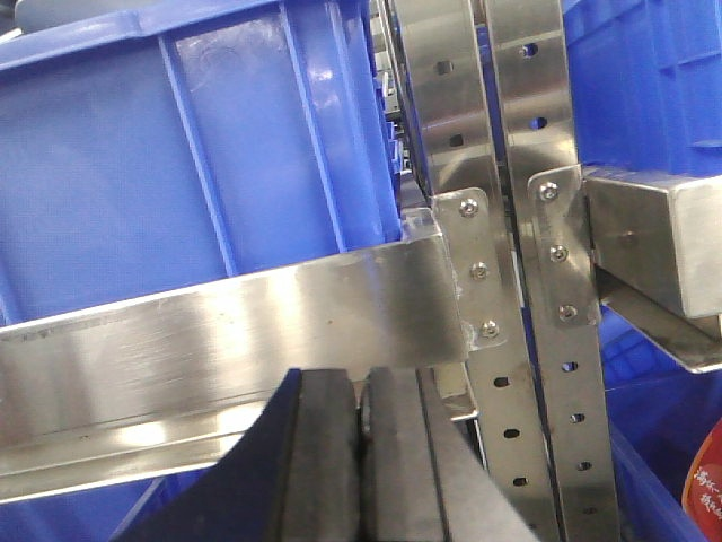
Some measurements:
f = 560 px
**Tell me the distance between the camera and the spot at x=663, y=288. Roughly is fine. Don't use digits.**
three hundred six millimetres

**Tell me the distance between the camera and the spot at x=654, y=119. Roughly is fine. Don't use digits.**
three hundred ninety-seven millimetres

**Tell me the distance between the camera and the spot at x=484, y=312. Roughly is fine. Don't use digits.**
four hundred seventeen millimetres

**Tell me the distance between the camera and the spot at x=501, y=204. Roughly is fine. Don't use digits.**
three hundred ninety-seven millimetres

